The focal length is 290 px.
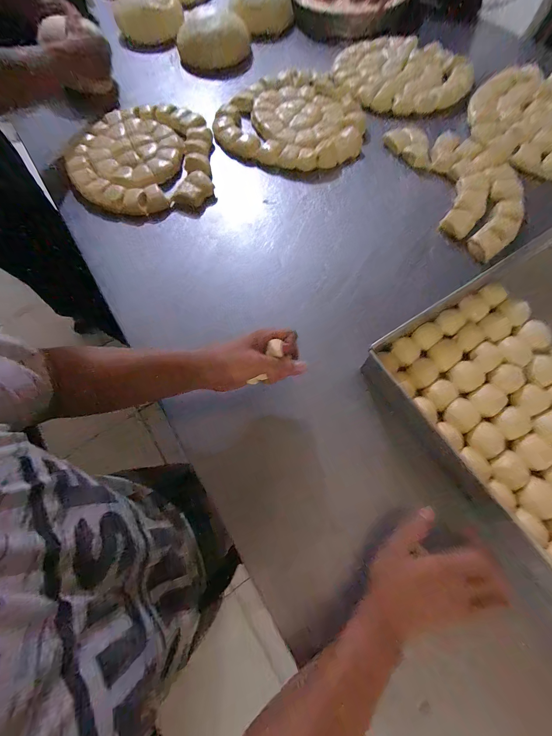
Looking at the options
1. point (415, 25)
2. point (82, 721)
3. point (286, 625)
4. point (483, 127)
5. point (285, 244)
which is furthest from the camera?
point (415, 25)

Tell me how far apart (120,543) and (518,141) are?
0.879 metres

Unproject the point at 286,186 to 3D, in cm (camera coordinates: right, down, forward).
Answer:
(2.0, -35.1, 55.2)

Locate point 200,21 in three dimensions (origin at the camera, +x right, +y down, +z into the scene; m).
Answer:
(-0.171, -0.782, 0.645)

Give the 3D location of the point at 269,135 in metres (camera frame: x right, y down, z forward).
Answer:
(-0.014, -0.466, 0.573)

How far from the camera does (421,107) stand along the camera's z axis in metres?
0.604

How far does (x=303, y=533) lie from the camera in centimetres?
38.2

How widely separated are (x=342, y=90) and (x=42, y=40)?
60.1cm

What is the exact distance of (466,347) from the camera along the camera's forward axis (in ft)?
1.302

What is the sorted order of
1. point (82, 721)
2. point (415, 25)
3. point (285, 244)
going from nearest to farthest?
point (82, 721) < point (285, 244) < point (415, 25)

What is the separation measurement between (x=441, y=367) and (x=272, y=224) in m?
0.365

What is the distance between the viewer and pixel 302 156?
54.6cm

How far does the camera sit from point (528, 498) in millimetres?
331

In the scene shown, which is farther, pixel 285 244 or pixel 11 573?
pixel 285 244

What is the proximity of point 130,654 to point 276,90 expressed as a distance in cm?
92.1

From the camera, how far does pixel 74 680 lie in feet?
0.482

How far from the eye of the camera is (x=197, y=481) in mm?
391

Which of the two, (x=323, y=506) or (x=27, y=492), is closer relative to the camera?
(x=27, y=492)

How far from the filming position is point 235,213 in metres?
0.526

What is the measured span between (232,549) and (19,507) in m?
0.279

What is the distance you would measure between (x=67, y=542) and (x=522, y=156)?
0.852 meters

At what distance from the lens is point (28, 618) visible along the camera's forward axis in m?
0.141

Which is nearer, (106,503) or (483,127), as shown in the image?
(106,503)
